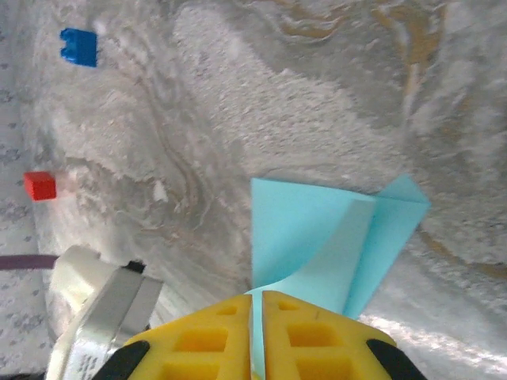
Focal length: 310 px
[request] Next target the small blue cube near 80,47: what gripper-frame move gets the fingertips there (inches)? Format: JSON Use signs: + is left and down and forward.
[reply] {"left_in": 6.5, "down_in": -2.8, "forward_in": 10.0}
